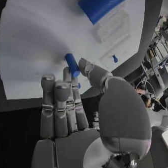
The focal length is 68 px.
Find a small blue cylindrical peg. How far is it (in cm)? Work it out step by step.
Position in the image: (71, 65)
Opposite edges: (68, 53), (76, 76)
Size in pixels = √((76 - 68)² + (76 - 53)²) = 24 px
Real size ≈ 4.1 cm
Depth = focal length · real size / size in pixels = 68 · 4.1 / 24 = 11.6 cm
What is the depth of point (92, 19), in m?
0.067
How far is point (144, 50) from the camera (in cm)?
28.3
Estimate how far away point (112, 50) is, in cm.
17.9
